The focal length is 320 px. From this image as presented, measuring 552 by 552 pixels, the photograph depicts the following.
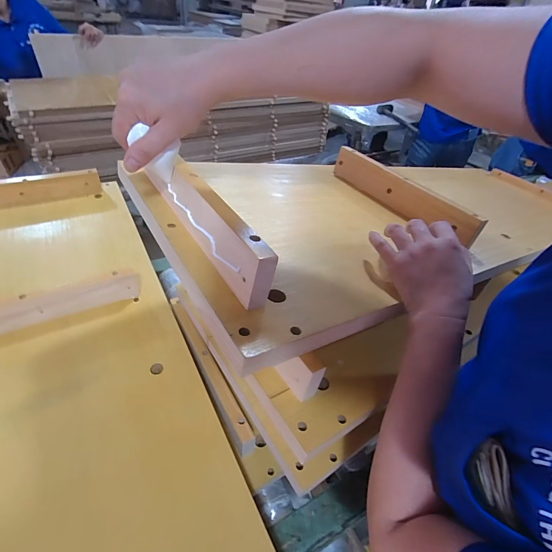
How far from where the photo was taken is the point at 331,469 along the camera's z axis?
1.303ft

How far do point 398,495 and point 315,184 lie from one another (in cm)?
48.3

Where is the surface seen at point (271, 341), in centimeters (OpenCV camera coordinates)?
(-0.4, 5.3, 26.1)

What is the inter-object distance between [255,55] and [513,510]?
387 millimetres

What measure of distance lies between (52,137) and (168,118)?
2.936 feet

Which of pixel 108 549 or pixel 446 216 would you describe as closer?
pixel 108 549

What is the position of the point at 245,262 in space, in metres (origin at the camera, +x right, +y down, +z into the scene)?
(-0.025, -0.011, 0.269)

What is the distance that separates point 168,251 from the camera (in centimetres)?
35.0

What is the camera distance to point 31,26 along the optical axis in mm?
1344

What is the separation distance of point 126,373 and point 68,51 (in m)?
1.591

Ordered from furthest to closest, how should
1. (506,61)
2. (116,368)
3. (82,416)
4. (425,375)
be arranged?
1. (116,368)
2. (82,416)
3. (425,375)
4. (506,61)

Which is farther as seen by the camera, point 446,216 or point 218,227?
point 446,216

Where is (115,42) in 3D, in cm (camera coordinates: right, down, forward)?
(-71.7, -104.1, 142.8)

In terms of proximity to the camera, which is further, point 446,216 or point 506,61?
point 446,216

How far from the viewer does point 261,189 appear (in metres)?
0.515

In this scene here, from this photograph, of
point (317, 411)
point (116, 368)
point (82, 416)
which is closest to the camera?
point (317, 411)

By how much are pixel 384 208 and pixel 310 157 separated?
3.563 ft

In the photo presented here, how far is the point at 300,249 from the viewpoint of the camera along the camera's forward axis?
39.4 centimetres

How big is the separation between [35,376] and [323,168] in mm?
630

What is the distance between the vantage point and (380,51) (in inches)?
11.37

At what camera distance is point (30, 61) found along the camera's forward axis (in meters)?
1.350

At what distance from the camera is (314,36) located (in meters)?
0.291

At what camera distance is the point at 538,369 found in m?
0.219
